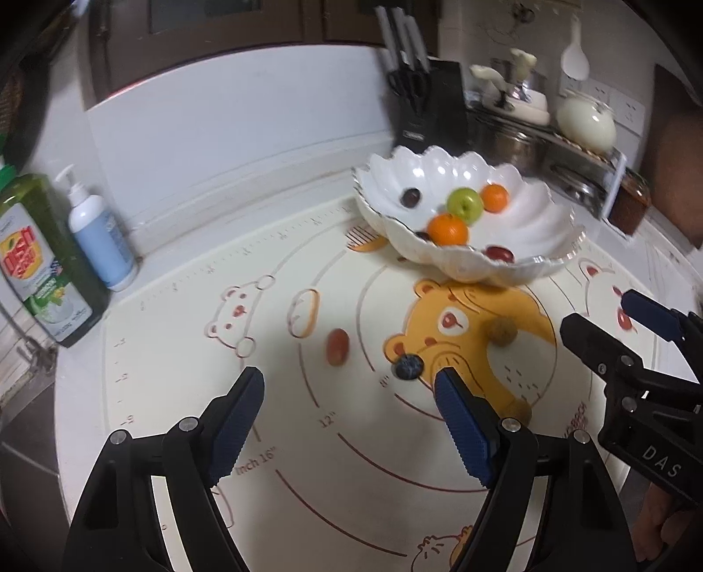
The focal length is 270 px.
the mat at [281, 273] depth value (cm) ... 28
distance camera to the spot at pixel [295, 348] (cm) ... 21
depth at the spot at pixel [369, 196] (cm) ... 30
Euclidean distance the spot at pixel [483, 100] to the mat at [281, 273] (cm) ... 62
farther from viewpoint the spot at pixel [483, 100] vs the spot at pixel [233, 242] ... spot at pixel [483, 100]
